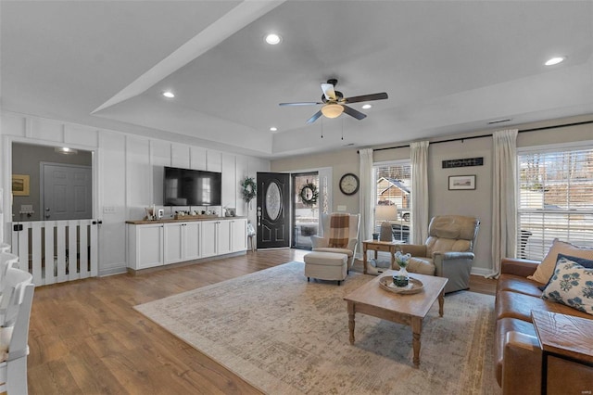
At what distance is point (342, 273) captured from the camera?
3.95m

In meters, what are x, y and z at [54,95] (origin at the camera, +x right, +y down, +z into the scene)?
(-2.94, -1.23, 3.14)

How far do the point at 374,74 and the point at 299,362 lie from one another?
3.16 m

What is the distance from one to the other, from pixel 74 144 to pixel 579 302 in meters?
6.47

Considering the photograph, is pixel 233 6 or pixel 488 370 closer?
pixel 233 6

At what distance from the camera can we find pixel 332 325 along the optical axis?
2.67m

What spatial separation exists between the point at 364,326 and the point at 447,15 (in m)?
2.91

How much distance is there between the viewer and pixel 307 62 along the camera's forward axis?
9.34ft

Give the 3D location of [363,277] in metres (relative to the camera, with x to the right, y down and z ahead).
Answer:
(1.14, 1.36, 4.41)

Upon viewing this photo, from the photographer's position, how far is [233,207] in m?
6.70

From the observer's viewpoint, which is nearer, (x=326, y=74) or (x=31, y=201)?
(x=326, y=74)

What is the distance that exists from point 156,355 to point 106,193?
3568 mm

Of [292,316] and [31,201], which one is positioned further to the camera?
[31,201]

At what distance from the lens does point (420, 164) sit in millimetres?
5020

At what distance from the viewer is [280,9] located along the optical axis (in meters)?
2.03

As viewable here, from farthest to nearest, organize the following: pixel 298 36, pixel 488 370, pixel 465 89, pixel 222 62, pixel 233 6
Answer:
pixel 465 89, pixel 222 62, pixel 298 36, pixel 488 370, pixel 233 6

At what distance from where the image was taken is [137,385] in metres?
1.83

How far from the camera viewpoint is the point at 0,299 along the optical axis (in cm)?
174

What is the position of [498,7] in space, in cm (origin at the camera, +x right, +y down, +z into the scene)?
(158, -148, 202)

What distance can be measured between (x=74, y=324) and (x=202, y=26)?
317cm

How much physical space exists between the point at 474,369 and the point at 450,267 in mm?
1684

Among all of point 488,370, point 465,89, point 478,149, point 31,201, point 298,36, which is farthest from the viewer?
point 31,201

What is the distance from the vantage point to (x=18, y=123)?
378 centimetres
